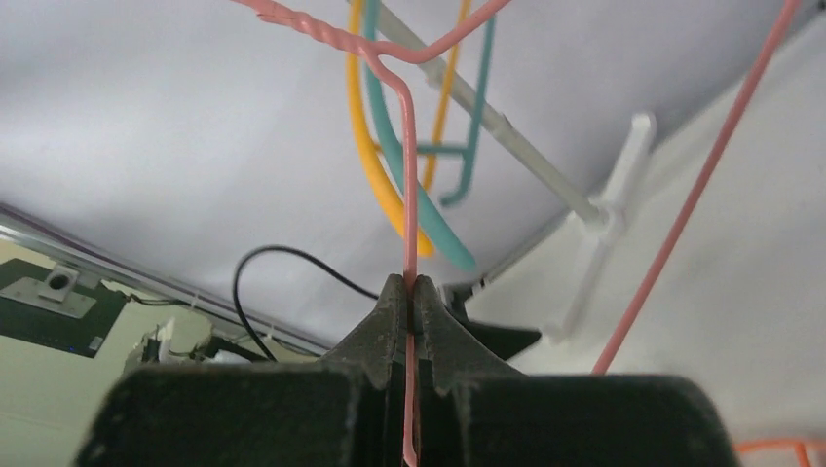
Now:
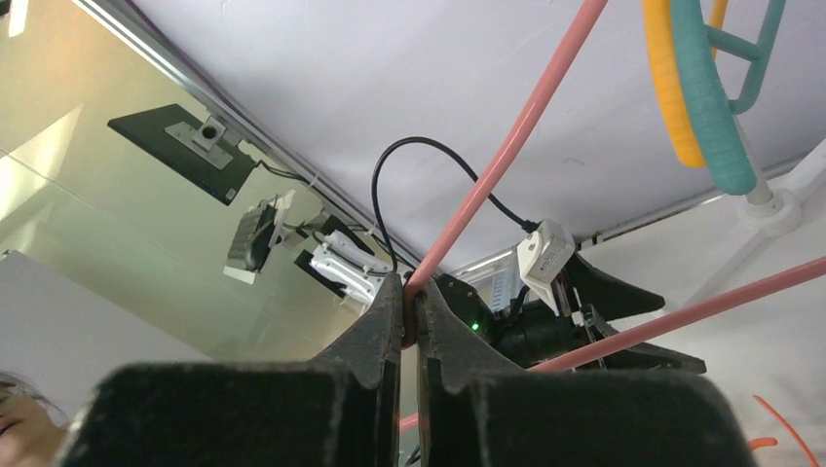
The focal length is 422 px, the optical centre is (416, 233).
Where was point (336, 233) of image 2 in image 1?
[221, 353]
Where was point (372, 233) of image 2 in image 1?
[272, 336]
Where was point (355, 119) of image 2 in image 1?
[221, 230]
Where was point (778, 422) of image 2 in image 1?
hidden
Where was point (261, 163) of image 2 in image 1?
[132, 297]
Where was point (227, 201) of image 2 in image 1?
[91, 353]
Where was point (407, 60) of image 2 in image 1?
[258, 165]
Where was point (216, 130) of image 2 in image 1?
[67, 277]
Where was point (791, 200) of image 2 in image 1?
[612, 211]
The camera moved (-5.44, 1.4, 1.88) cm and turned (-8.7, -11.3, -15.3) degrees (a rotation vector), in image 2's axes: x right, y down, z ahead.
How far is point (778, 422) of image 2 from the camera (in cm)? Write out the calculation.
Match in image 1: hidden, so can't triangulate
Estimated depth ≈ 39.7 cm
